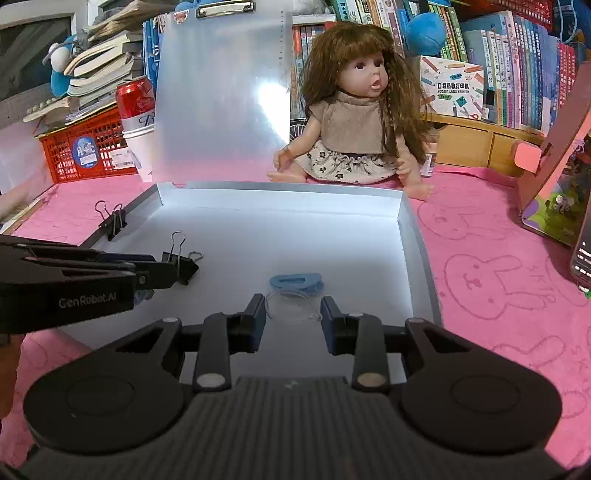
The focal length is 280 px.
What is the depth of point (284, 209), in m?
0.295
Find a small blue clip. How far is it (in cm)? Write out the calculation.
Location: (310, 284)
Edges: (270, 283), (323, 283)
Size in pixels = 323 - 270 = 53 px
True size ~ 3.9 cm
Distance from the camera = focal length * true size / size in pixels = 280 * 3.9 / 53 = 20.6 cm
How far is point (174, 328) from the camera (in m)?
0.079
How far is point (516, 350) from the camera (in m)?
0.135
